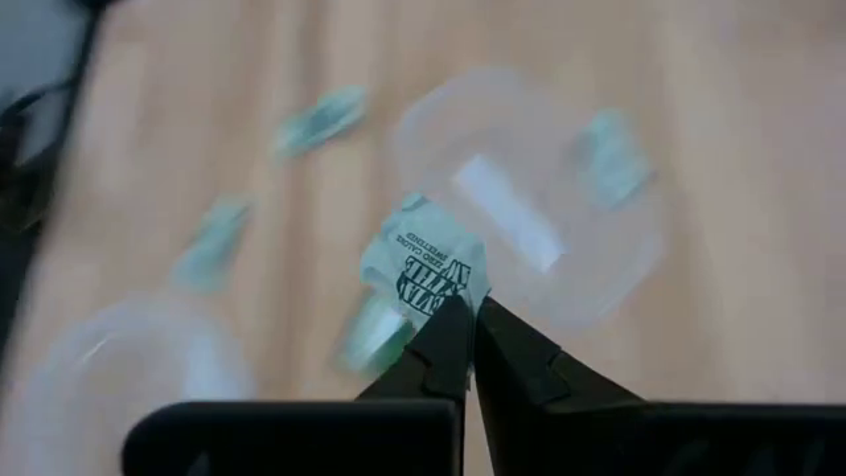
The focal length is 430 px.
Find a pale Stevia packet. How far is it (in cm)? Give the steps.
Pixel: (424, 265)
Edge pixels: (396, 306), (463, 229)
Size in the image = sqrt((463 - 396)**2 + (306 - 229)**2) = 102 px
True size ~ 2.9 cm
Distance from the camera = focal length * true size / size in the image = 430 * 2.9 / 102 = 12.2 cm
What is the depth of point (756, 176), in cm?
25.9
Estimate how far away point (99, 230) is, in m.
0.283
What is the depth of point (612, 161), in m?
0.268
